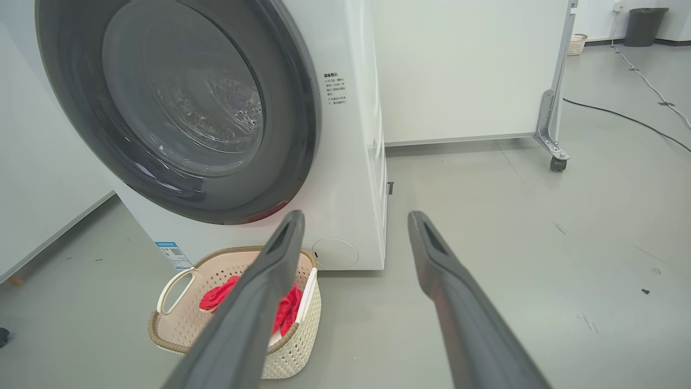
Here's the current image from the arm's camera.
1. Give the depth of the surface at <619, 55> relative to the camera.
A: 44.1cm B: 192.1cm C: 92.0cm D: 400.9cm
B
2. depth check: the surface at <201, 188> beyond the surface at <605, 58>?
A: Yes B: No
B
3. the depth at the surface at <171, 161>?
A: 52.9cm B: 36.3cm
A
